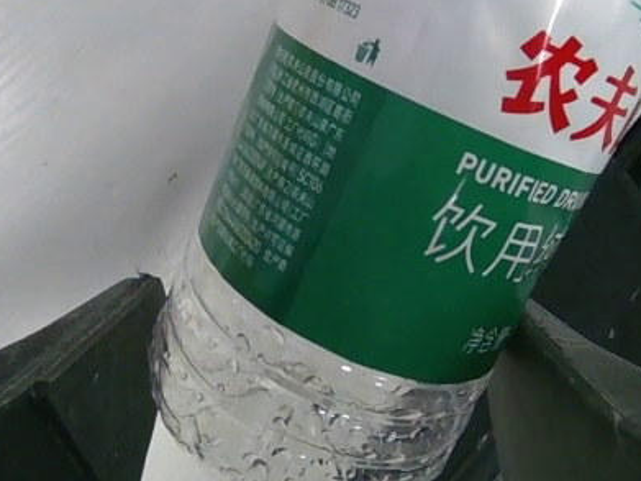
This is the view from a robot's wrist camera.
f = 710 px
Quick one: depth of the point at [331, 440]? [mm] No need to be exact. 112 millimetres
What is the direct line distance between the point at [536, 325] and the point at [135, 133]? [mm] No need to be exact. 196 millimetres
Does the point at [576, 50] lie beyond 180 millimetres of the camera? no
